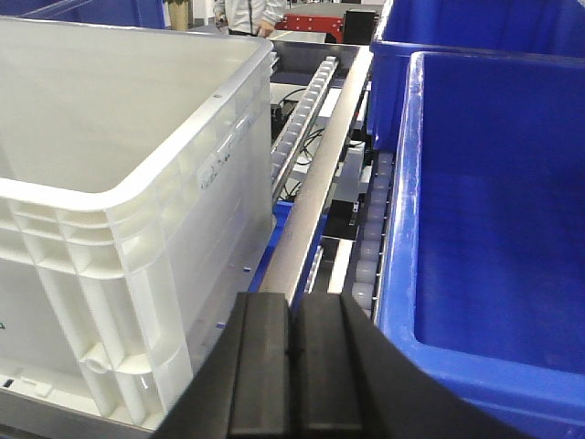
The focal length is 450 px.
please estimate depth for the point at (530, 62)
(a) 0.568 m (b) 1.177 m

(a)

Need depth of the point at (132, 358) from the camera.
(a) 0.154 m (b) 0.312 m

(b)

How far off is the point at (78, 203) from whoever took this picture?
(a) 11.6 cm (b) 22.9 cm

(b)

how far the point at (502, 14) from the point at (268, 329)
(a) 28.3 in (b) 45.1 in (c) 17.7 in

(b)

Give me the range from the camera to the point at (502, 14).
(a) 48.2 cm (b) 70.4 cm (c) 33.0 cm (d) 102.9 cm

(d)

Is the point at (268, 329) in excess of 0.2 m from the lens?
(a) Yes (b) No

(b)

